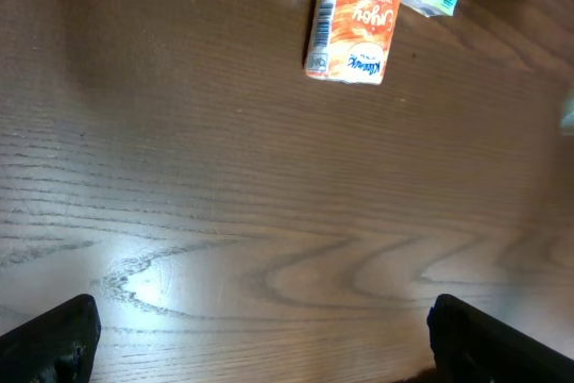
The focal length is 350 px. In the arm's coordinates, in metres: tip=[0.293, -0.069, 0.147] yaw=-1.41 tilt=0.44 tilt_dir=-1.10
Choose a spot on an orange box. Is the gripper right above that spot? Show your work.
Orange box: pixel (354, 22)
Going straight down, the gripper lands at: (164, 172)
Gap right in the picture ≈ 0.120 m
Gap up in the picture ≈ 0.094 m
Picture right, in the arm's axes = (cos(yaw), sin(yaw)) = (cos(-1.41), sin(-1.41)) = (0.160, -0.987)
Picture up, in the arm's axes = (-sin(yaw), cos(yaw)) = (0.987, 0.160)
Move = gap right · picture right + gap up · picture up = 0.120 · (0.160, -0.987) + 0.094 · (0.987, 0.160) = (0.112, -0.103) m
Target = tip + move = (0.293, -0.069) + (0.112, -0.103) = (0.405, -0.172) m
Length of the move = √(0.112² + (-0.103)²) = 0.152 m
Lined up (within 0.02 m)? 0.152 ≥ 0.02, so no
